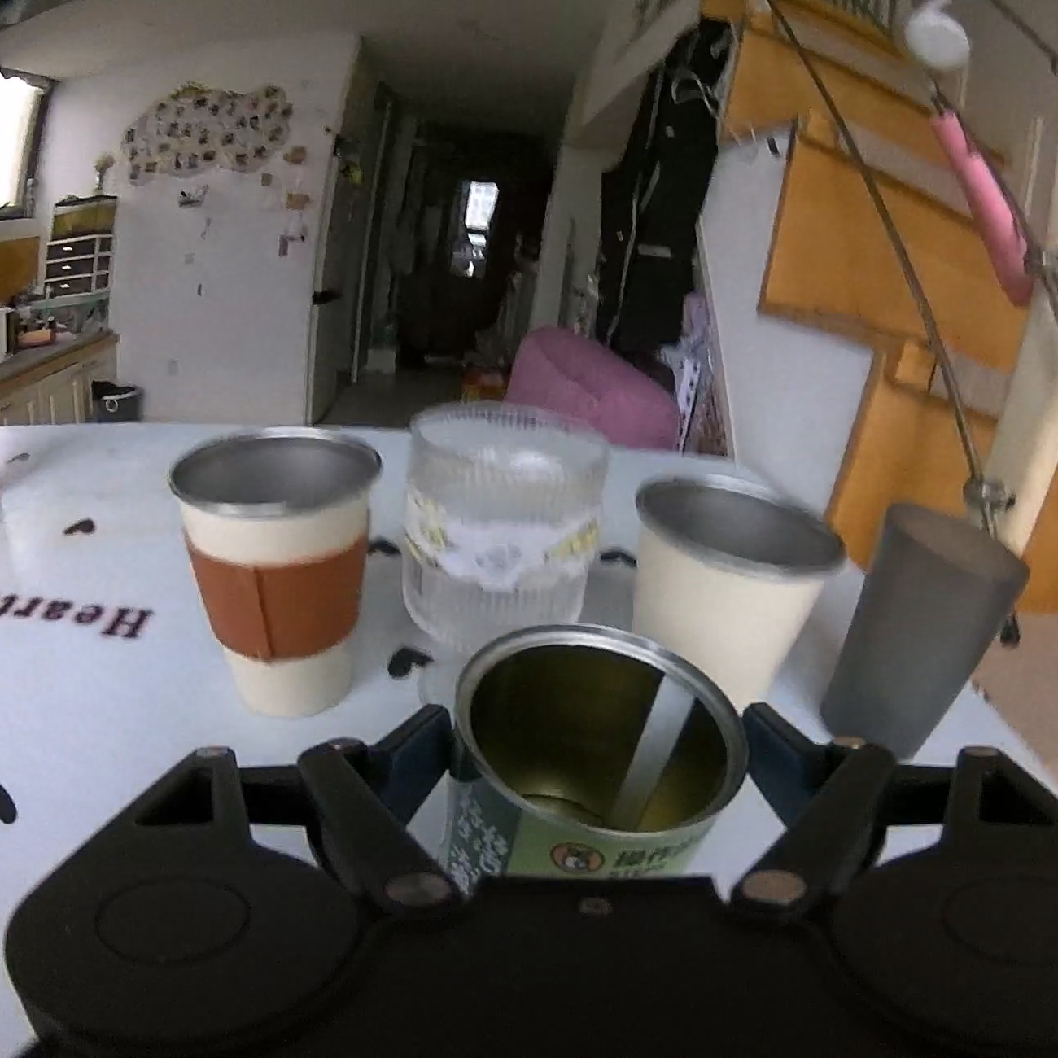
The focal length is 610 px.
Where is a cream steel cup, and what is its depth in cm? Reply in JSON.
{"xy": [731, 587], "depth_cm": 18.8}
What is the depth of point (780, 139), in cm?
53.2
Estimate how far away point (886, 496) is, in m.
0.477
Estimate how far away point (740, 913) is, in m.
0.052
